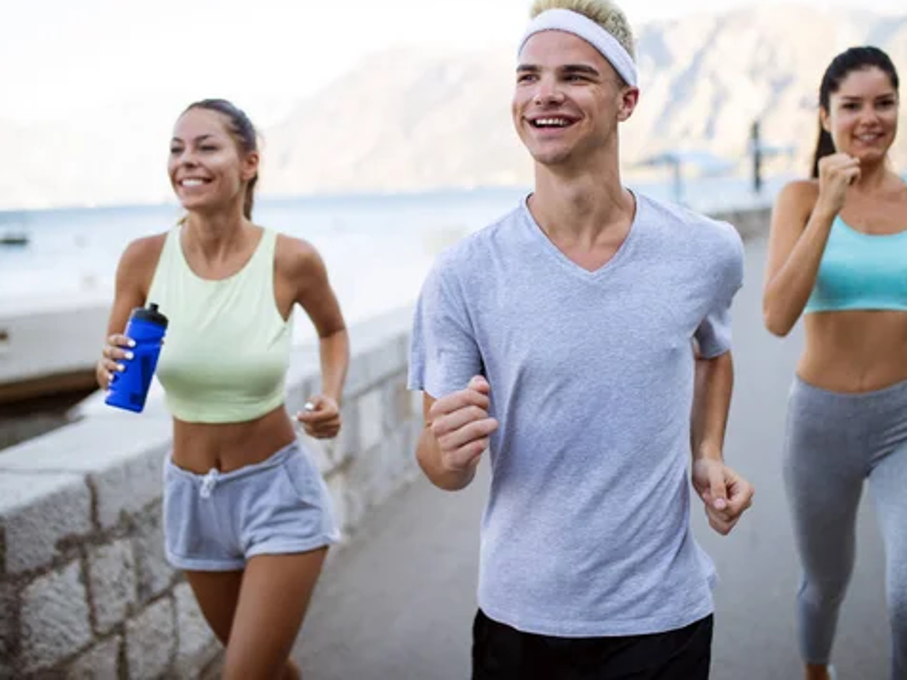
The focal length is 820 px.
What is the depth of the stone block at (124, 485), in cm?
310.4
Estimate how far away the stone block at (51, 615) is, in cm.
270.9
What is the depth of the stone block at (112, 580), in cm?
301.4
